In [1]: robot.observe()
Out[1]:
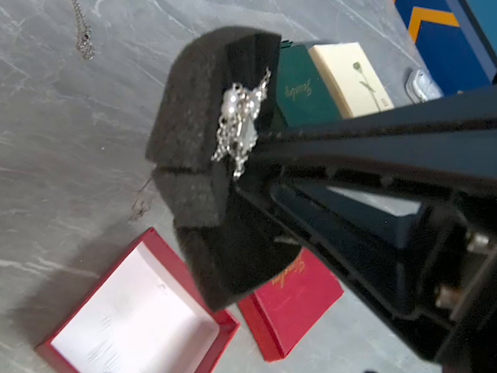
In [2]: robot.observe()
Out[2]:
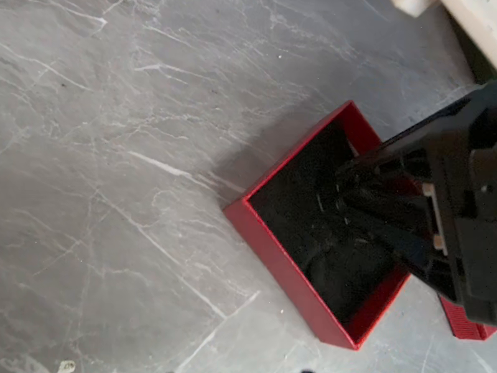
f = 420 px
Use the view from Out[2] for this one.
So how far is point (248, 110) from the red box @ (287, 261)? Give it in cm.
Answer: 8.1 centimetres
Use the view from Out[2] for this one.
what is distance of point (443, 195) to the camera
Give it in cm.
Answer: Around 14.9 centimetres.
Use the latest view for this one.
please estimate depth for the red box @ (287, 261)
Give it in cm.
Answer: The red box @ (287, 261) sits about 19.9 centimetres away.
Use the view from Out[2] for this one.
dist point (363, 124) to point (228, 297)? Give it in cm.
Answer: About 11.1 centimetres apart.
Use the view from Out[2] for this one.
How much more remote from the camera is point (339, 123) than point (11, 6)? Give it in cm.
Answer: About 4.0 centimetres.
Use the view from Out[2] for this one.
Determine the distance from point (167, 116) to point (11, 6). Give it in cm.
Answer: About 8.8 centimetres.
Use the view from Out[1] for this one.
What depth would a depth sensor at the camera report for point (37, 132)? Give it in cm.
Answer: The depth is 26.5 centimetres.
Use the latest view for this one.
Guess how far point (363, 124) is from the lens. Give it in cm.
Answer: Its depth is about 22.8 centimetres.
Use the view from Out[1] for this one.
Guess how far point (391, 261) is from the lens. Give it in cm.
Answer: The camera is 13.0 centimetres from point (391, 261).
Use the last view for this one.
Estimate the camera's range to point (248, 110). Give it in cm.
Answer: It's roughly 23.0 centimetres from the lens.
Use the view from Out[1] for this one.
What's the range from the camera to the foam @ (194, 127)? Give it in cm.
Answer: 9.6 centimetres.
